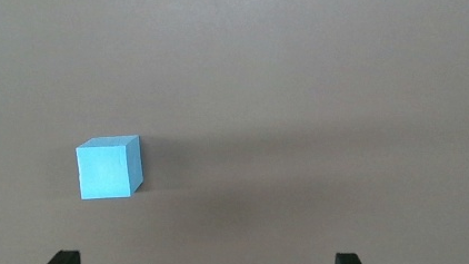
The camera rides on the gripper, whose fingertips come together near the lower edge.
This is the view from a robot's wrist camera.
the blue block from gripper fingertips: 35 cm
